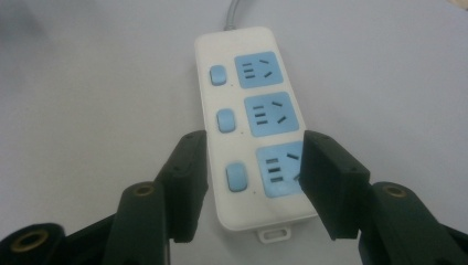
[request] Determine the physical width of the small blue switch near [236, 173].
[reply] 0.012 m
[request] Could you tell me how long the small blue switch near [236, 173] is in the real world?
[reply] 0.018 m
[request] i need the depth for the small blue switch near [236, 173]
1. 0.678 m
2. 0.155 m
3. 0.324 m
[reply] 2. 0.155 m
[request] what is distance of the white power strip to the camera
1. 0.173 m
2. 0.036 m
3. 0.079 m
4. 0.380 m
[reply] 1. 0.173 m
